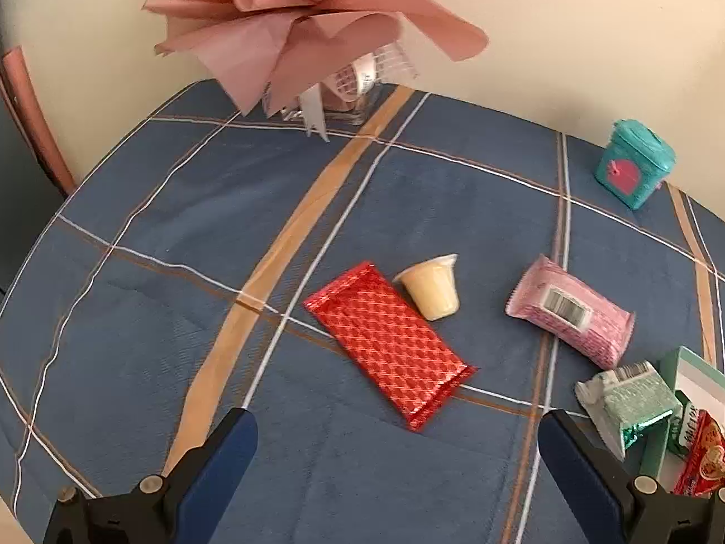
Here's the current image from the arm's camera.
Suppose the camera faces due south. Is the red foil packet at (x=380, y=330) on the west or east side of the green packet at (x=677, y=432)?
east
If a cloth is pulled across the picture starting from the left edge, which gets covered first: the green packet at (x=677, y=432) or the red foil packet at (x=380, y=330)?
the red foil packet
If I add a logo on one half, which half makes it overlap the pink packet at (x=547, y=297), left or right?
right
